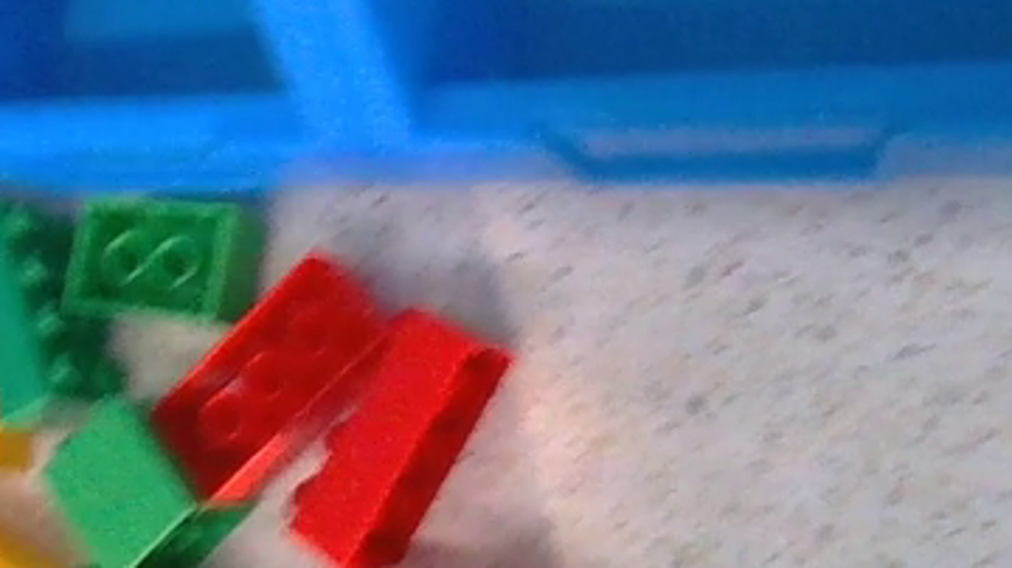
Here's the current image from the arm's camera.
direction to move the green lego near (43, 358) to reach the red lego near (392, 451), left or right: right
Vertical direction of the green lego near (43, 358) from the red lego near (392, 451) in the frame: up
